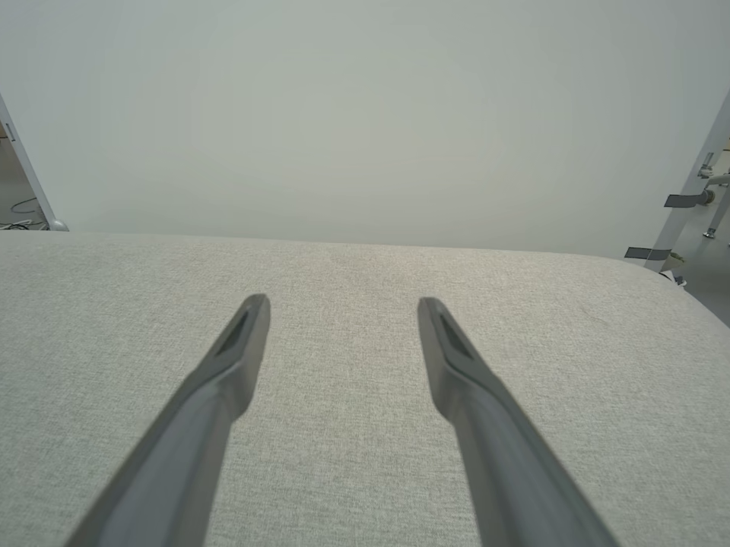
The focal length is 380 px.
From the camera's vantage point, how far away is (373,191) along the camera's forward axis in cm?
65.0

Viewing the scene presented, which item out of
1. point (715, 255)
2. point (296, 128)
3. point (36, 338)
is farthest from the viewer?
point (715, 255)

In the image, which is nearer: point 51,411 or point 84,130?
point 51,411

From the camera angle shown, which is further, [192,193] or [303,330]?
[192,193]

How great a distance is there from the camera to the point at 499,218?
25.59 inches

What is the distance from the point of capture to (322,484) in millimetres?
218

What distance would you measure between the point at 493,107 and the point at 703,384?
1.371 feet

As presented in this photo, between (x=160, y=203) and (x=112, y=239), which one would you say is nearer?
(x=112, y=239)

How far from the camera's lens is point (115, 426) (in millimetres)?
236

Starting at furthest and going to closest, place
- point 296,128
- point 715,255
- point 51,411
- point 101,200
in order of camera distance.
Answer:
point 715,255, point 101,200, point 296,128, point 51,411

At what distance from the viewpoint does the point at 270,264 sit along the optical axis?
42.3cm

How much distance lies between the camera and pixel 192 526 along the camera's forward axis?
58 mm

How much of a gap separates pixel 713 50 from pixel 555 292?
39.6 cm

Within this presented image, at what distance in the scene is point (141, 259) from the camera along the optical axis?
417 millimetres

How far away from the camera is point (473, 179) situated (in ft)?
2.02

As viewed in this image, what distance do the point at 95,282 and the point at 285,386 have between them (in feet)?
0.85

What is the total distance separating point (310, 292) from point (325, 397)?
0.428ft

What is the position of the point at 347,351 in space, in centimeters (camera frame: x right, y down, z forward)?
(-1.5, 6.4, 30.7)

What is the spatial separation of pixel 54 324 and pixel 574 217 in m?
0.71

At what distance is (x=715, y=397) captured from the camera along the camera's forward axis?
300 mm

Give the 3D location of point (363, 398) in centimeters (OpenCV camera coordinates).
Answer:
(-0.2, 9.0, 26.9)

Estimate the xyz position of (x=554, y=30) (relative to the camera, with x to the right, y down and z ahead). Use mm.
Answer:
(245, -315, 494)

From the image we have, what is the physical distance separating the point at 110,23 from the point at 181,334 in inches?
22.33
